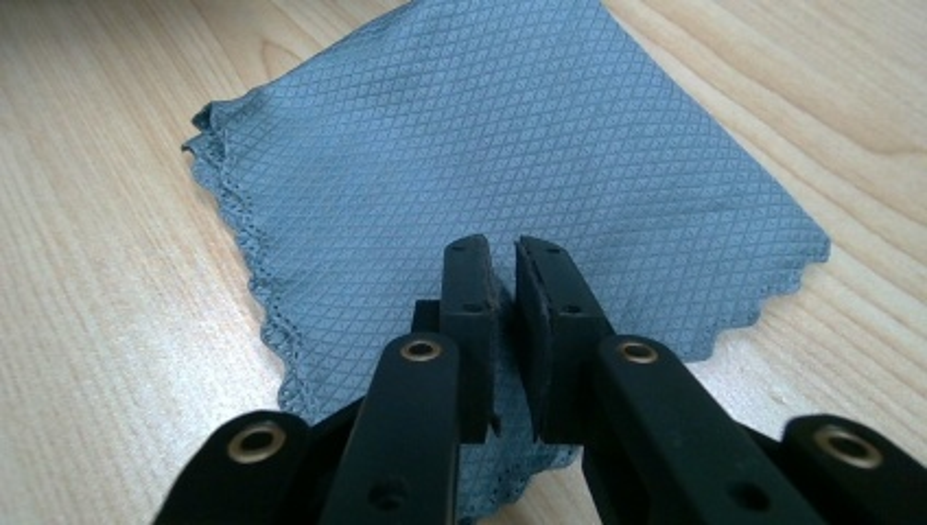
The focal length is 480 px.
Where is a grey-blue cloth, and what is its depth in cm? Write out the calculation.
Pixel: (488, 119)
Edges: (236, 232), (743, 149)
Size in the image = sqrt((743 - 236)^2 + (232 - 149)^2) = 514 px
Physical size ≈ 12.3 cm
Depth = focal length * physical size / size in the image = 480 * 12.3 / 514 = 11.5 cm
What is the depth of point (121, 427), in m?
0.10
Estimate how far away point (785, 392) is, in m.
0.11
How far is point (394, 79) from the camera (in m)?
0.14
